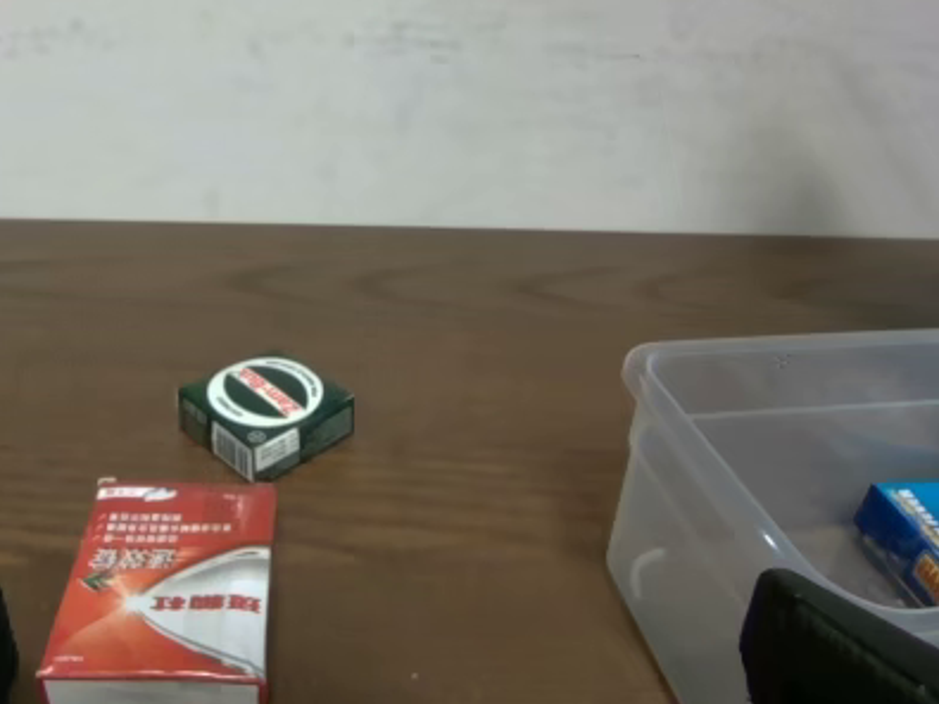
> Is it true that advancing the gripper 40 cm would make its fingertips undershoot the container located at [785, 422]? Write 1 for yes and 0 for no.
0
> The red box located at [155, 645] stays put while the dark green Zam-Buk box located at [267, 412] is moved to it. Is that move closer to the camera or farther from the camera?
closer
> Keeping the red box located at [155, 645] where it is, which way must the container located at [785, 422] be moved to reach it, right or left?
left
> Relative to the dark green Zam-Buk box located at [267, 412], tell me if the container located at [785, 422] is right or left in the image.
right
